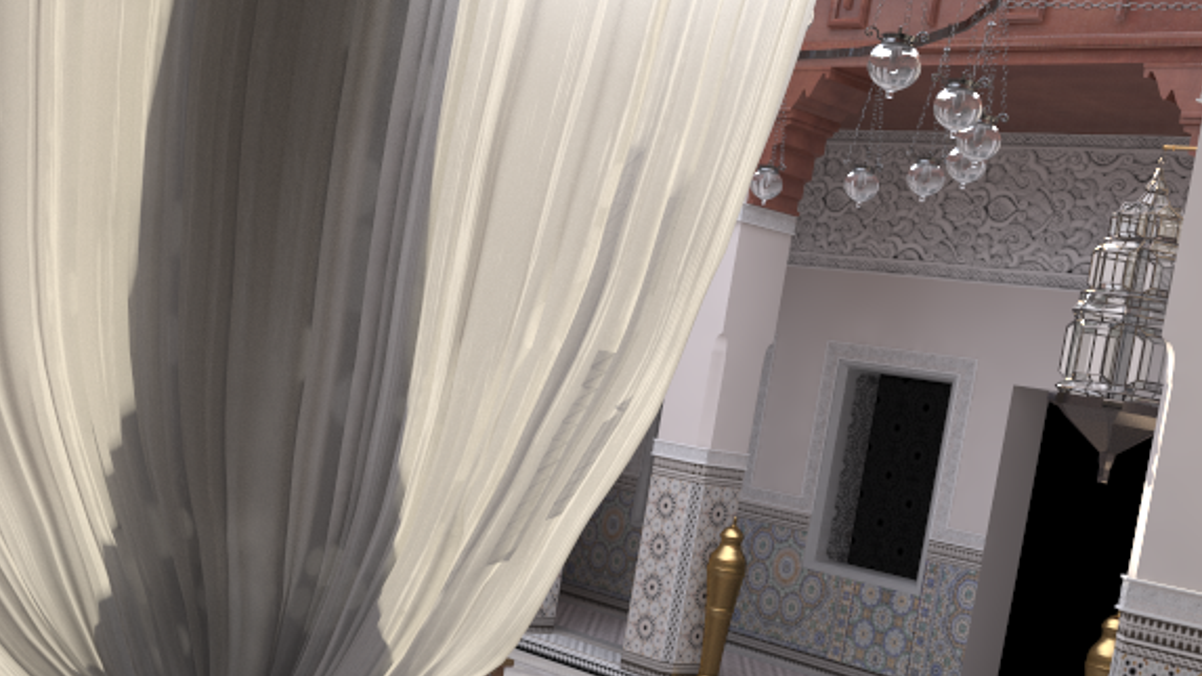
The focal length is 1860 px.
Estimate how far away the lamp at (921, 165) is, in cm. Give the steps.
Edges: (935, 68), (937, 196)
Physical size: about 27.1 cm
Apparent size = sqrt((937 - 935)^2 + (196 - 68)^2) = 128 px
Distance = focal length * physical size / apparent size = 1860 * 27.1 / 128 = 393.8 cm
